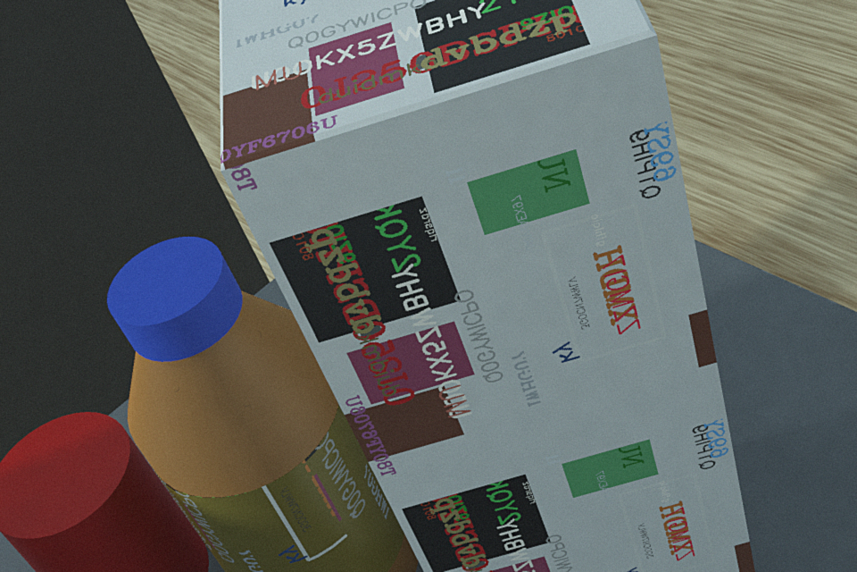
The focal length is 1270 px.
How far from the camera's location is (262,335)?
1.040 ft

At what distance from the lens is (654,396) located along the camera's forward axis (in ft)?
0.834

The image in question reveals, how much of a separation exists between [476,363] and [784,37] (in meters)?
1.392

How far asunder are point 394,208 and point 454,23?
33 millimetres

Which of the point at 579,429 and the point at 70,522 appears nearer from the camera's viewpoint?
the point at 579,429

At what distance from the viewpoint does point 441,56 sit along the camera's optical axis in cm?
20.8

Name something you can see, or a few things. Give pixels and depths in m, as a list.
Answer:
- bottle (246, 422): 0.312 m

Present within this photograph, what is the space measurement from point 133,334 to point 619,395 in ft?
0.393

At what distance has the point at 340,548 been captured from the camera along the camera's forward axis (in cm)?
34.8

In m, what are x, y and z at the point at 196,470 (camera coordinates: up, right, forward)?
(-0.046, -0.058, 0.316)

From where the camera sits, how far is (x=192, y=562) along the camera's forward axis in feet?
1.297

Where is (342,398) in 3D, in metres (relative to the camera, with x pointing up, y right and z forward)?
(-0.021, -0.016, 0.243)

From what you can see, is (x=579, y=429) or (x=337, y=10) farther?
(x=579, y=429)

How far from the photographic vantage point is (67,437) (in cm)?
37.9

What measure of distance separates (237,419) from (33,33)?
49.3 cm

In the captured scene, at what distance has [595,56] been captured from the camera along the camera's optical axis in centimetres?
19.9

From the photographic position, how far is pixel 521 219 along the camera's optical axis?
0.219 metres

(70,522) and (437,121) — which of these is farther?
(70,522)
